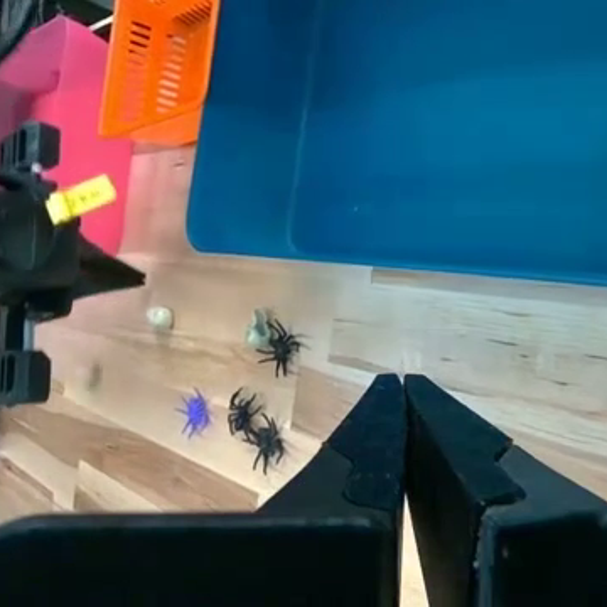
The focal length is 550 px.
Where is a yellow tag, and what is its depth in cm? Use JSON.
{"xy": [93, 194], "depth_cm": 30.8}
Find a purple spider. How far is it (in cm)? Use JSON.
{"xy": [198, 415], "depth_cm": 37.5}
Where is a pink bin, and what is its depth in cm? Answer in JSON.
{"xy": [44, 86], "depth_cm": 56.9}
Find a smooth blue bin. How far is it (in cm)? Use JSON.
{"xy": [504, 137], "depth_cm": 25.1}
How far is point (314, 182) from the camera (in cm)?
32.4
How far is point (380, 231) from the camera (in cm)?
29.1
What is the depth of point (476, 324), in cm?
25.2
